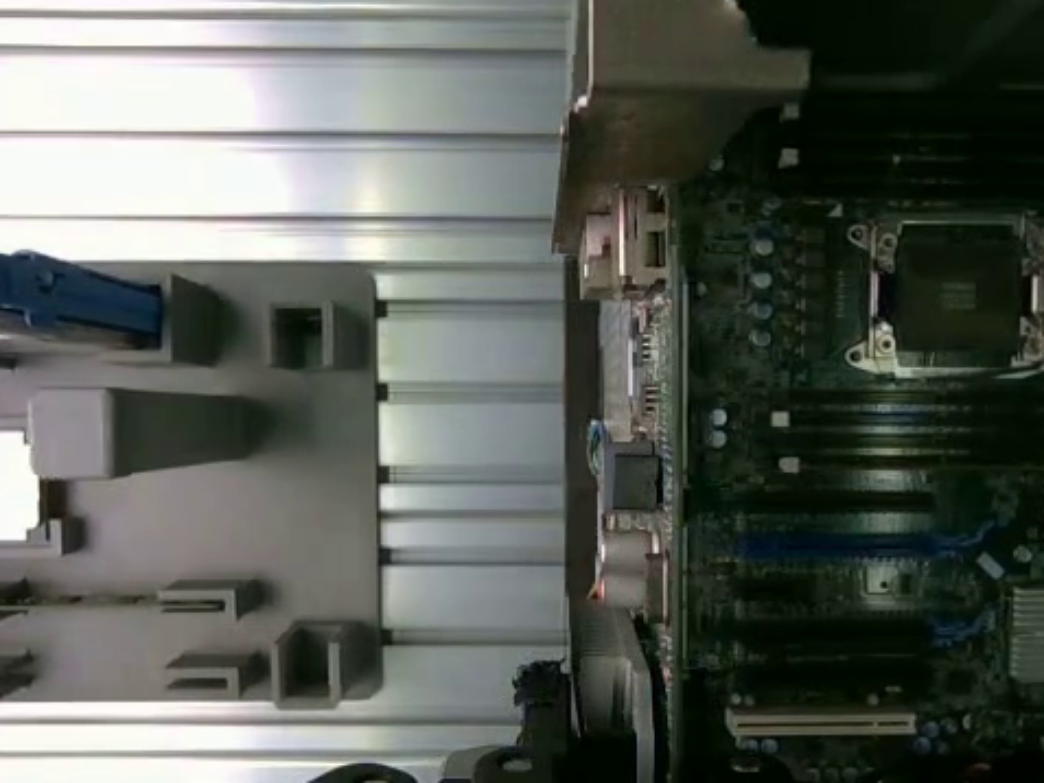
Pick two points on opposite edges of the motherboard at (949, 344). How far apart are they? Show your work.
Real size ≈ 30.4 cm
Opposite edges: (949, 99), (949, 753)
Apparent size = 753 - 99 = 654 px
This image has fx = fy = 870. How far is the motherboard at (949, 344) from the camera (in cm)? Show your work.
Distance from the camera = focal length * real size / apparent size = 870 * 30.4 / 654 = 40.4 cm
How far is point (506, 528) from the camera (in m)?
0.42
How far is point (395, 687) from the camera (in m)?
0.42
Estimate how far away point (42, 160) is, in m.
0.41
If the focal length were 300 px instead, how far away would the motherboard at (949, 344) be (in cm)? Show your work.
Distance from the camera = focal length * real size / apparent size = 300 * 30.4 / 654 = 13.9 cm
